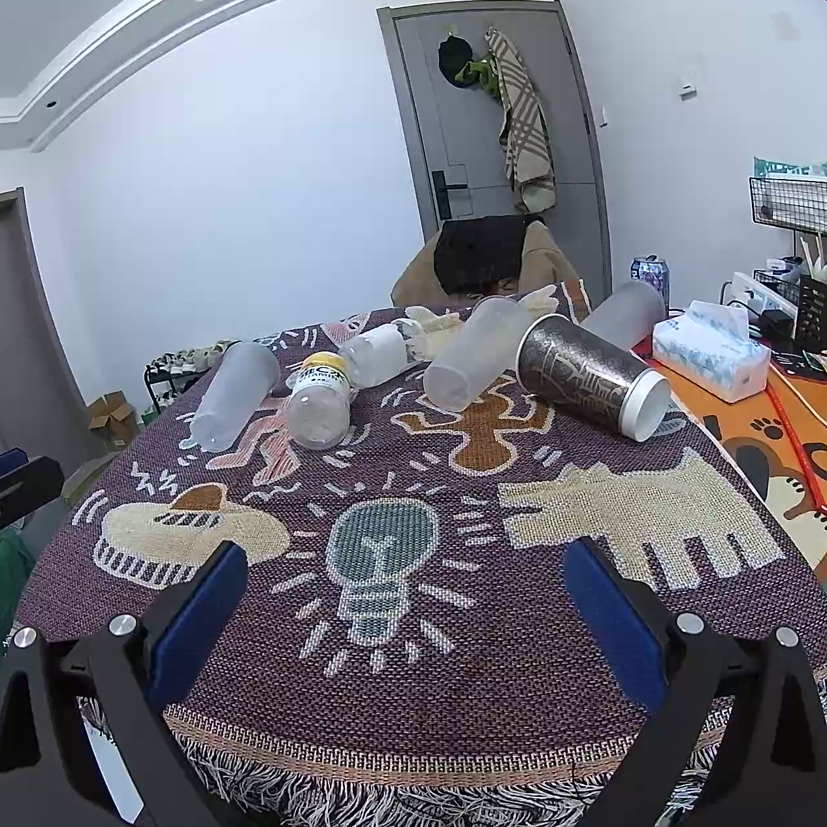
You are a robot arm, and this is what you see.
To put the tissue box at (707,344) dead centre, is aiming the camera a bit more to the right the correct fix?

yes

For a grab at the centre of this view, which way would the grab be too far relative to the dark paper cup at (566,365), right or left?

left

